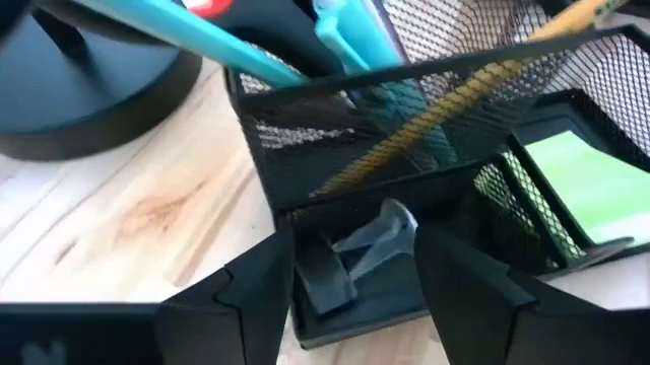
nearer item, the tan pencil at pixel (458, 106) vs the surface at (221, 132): the tan pencil at pixel (458, 106)
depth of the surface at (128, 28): 6 centimetres
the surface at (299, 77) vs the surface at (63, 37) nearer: the surface at (299, 77)
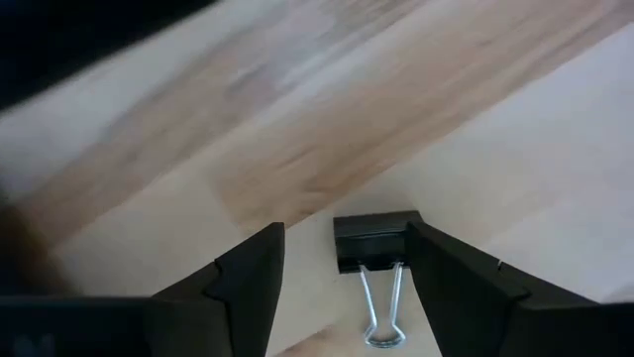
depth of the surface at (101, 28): 11 centimetres
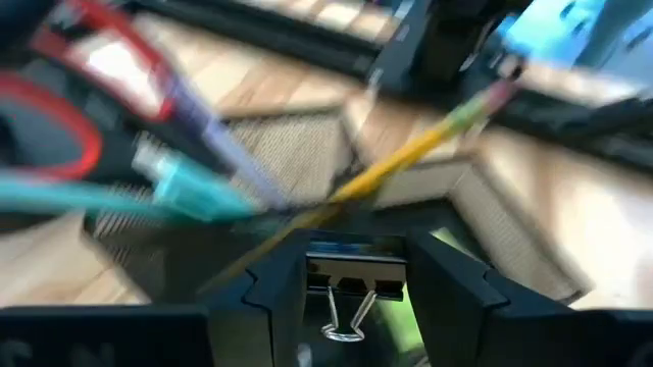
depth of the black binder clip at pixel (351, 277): 10 centimetres
